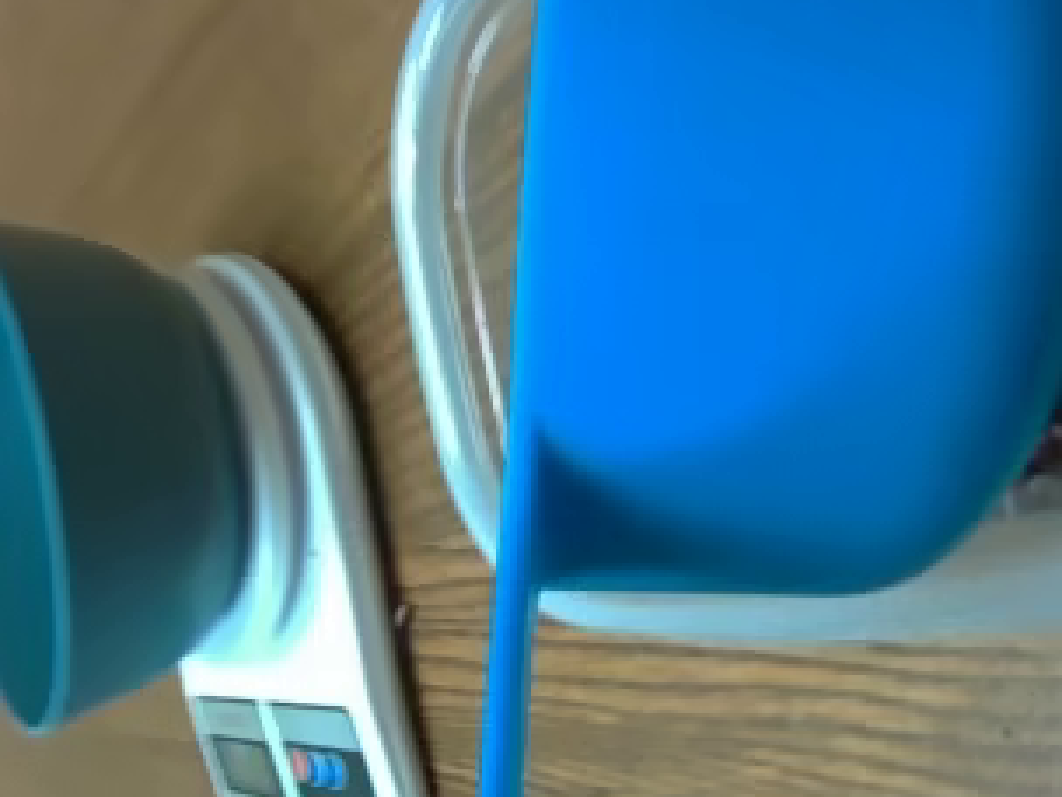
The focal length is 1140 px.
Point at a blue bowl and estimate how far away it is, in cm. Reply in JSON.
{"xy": [85, 442], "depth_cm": 30.5}
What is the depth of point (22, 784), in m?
0.854
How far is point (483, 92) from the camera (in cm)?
19.7
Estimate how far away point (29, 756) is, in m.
0.820
